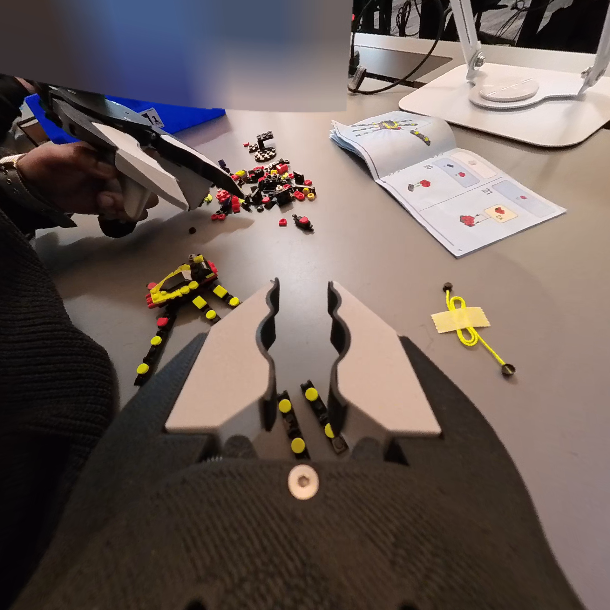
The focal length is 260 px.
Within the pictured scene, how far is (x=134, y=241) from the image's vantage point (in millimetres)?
307

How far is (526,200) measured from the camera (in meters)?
0.229

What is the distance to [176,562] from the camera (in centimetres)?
4.0

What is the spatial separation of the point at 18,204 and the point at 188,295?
207 millimetres

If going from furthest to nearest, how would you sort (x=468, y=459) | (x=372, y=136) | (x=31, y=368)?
(x=372, y=136), (x=31, y=368), (x=468, y=459)

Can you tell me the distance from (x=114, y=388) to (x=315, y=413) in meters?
0.163

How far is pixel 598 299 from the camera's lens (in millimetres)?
171

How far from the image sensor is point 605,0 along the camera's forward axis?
1.140m

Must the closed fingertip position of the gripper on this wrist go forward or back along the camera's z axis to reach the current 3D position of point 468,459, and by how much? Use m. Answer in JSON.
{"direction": "back", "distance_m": 0.095}

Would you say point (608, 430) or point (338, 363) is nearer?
point (338, 363)

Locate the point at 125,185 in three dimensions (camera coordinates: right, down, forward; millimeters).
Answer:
(-159, -106, 227)

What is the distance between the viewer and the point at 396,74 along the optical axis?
1.425ft

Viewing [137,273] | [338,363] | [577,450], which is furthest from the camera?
[137,273]

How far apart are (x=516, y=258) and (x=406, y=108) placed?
0.286m

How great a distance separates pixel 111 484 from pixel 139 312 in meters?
0.224

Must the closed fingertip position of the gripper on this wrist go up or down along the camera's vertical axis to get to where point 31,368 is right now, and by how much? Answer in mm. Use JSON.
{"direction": "down", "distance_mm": 53}

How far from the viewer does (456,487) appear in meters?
0.053

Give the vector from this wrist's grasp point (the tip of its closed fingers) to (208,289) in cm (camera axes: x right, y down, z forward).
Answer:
(-9.0, 0.0, 8.8)

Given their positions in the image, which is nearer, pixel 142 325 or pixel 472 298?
pixel 472 298

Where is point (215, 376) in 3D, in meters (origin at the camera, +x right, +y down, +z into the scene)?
(-0.027, 0.021, 0.076)

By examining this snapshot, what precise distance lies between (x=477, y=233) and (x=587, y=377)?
12.6 cm

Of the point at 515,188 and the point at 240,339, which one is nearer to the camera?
the point at 240,339

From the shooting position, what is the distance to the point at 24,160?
243 mm

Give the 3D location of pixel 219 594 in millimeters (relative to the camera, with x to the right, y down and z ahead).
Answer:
(-13, 42, 38)

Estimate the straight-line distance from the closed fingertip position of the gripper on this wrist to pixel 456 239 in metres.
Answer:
0.152

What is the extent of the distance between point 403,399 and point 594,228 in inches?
10.06

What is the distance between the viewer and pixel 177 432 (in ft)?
0.205
